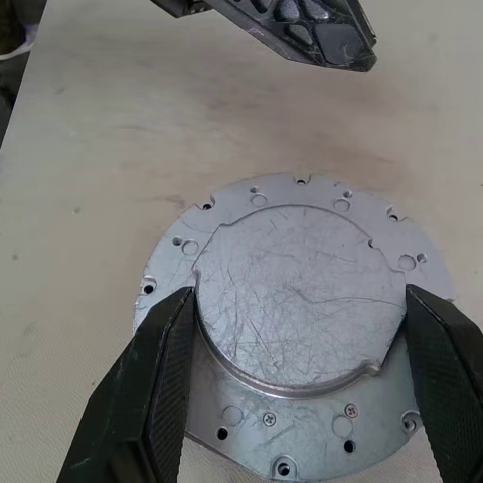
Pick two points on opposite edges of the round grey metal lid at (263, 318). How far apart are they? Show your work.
True size ≈ 7.0 cm
Endpoints: (141, 287), (405, 355)
Apparent size = √((405 - 141)² + (355 - 287)²) = 273 px
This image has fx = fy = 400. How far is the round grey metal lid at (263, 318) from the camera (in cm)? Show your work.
Depth = focal length × true size / apparent size = 400 × 7.0 / 273 = 10.3 cm
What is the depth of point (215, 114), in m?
0.214
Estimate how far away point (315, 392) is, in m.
0.091
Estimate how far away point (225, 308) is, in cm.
10.1
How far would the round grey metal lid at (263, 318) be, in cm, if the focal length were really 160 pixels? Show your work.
Depth = focal length × true size / apparent size = 160 × 7.0 / 273 = 4.1 cm
